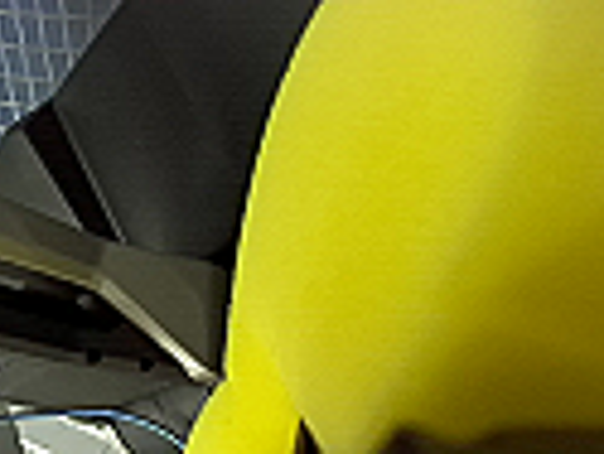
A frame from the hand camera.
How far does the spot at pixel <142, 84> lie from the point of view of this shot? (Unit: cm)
37.7
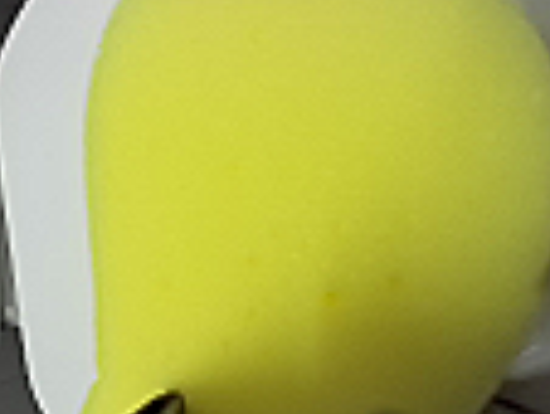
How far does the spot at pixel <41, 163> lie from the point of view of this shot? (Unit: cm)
30.3
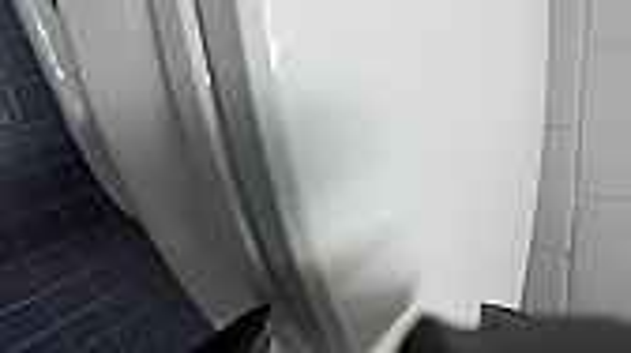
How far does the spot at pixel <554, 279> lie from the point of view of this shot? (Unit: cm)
42.4
